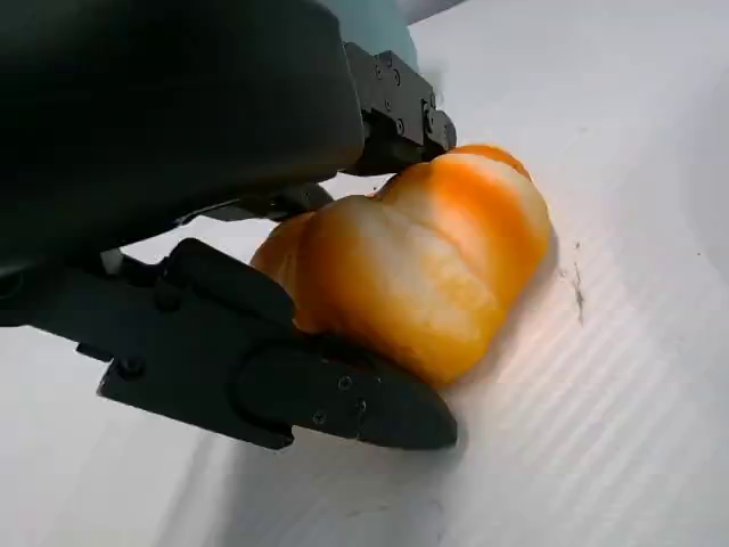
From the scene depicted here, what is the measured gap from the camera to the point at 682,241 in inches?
4.74

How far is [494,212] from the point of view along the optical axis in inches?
4.75

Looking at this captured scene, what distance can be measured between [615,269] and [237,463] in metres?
0.133

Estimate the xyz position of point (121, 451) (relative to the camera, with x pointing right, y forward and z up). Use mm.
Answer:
(-104, 186, -74)

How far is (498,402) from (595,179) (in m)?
0.085

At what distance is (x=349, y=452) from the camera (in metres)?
0.131

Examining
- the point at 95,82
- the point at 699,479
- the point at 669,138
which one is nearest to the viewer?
the point at 95,82

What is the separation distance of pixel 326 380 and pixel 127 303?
4.0cm

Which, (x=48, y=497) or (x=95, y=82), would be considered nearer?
(x=95, y=82)

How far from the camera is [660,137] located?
0.149 meters

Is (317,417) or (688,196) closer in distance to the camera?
(317,417)

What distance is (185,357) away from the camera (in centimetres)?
8.0

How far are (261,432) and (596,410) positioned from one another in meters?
0.076

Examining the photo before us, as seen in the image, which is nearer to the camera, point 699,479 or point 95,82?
point 95,82

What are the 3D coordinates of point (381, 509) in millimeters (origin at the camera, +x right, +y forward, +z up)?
(3, 115, -61)

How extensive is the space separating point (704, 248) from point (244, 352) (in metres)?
0.117

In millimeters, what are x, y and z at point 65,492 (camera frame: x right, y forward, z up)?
(-128, 186, -92)

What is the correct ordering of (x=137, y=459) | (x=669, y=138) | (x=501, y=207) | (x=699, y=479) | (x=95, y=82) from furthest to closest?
(x=137, y=459) → (x=669, y=138) → (x=501, y=207) → (x=699, y=479) → (x=95, y=82)

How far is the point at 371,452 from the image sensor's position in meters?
0.128

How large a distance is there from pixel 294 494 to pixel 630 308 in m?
0.107

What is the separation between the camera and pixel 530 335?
0.126 metres

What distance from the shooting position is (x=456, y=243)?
11.5cm

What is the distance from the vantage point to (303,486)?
0.432 feet
